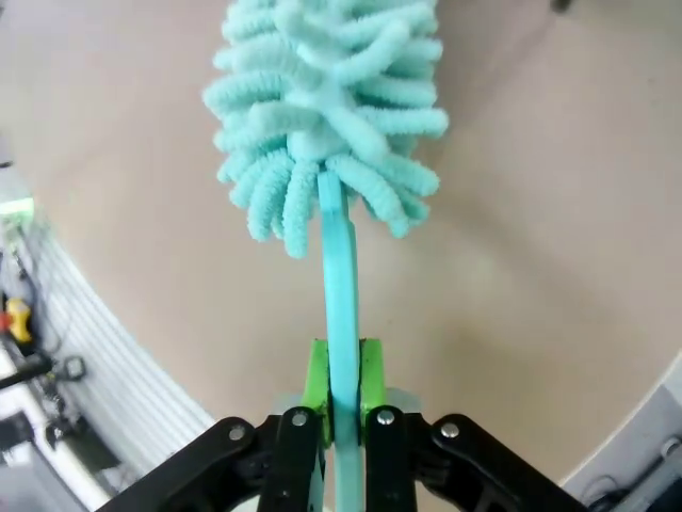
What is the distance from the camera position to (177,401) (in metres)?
0.55

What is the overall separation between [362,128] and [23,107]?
2.078 feet

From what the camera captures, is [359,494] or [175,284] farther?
[175,284]

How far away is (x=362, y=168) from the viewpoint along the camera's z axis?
10.5 centimetres

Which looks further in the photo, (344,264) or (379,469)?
(344,264)

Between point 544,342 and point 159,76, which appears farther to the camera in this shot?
point 159,76

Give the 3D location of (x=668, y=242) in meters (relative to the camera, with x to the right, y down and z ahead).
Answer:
(0.208, -0.013, 0.180)

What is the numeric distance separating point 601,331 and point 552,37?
0.19m

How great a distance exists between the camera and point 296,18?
90mm

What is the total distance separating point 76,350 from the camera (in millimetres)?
648

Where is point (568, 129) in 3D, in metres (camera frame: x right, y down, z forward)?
(0.139, -0.082, 0.197)

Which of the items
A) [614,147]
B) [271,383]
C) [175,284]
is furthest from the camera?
[175,284]

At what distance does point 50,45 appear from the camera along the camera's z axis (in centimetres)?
38.2

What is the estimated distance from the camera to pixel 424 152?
0.762ft

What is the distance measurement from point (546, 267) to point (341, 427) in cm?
16.8

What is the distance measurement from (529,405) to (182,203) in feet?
1.02

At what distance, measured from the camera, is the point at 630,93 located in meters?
0.18

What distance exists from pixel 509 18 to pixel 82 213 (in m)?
0.45

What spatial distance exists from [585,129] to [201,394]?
37.4 centimetres

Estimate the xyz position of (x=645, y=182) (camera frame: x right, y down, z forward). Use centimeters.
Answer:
(18.9, -5.0, 18.2)

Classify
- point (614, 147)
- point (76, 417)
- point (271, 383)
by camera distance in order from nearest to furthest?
point (614, 147), point (271, 383), point (76, 417)

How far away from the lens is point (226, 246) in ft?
0.97

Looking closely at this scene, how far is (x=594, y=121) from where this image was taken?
7.46 inches
